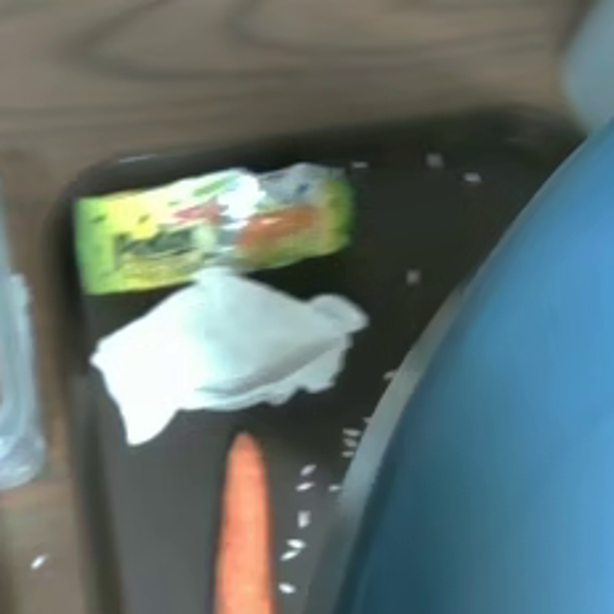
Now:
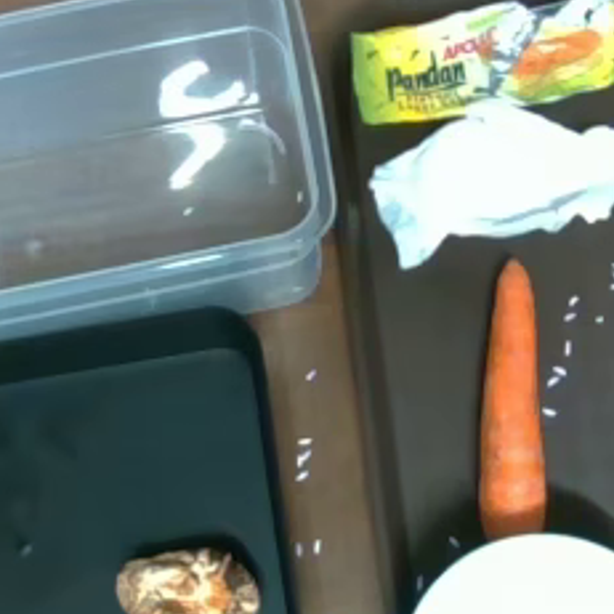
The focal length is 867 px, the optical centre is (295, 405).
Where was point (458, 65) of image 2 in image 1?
[187, 230]
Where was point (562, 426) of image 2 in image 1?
[298, 602]
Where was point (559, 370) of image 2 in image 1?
[295, 543]
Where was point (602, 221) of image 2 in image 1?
[326, 391]
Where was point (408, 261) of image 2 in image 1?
[136, 438]
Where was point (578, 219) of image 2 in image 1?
[301, 391]
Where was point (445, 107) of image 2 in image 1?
[174, 274]
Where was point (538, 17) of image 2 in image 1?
[264, 183]
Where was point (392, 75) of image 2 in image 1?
[119, 241]
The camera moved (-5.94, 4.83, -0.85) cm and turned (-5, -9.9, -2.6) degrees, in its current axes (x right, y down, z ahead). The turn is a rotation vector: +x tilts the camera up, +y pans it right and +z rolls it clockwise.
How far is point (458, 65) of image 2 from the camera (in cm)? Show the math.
In image 1: (187, 230)
Lens distortion: small
Without the rotation = (187, 230) rotated by (5, 9.9, 2.6) degrees = (347, 149)
Disparity in x = 347 - 458 = -111 px
Pixels from centre = 347 - 295 = 52 px
Depth = (focal length * move right - pixels from centre * move ahead) / disparity = (867 * (-5.94) - 52 * (-0.85)) / (-111) = (-5149.98 - (-44.2)) / (-111) = -5105.78 / (-111) = 46.0 cm
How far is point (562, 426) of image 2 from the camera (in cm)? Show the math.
In image 1: (298, 602)
Lens distortion: small
Without the rotation = (298, 602) rotated by (5, 9.9, 2.6) degrees = (441, 529)
Disparity in x = 441 - 562 = -121 px
Pixels from centre = 441 - 295 = 146 px
Depth = (focal length * move right - pixels from centre * move ahead) / disparity = (867 * (-5.94) - 146 * (-0.85)) / (-121) = (-5149.98 - (-124.1)) / (-121) = -5025.88 / (-121) = 41.5 cm
